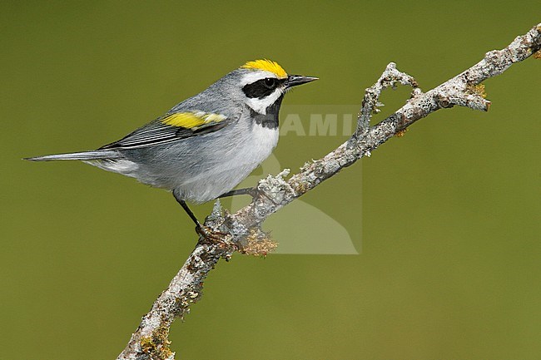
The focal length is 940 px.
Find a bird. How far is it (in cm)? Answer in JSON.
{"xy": [202, 139], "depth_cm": 37.9}
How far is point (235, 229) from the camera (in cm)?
34.7
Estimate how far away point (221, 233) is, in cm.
34.6
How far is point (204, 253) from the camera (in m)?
0.34
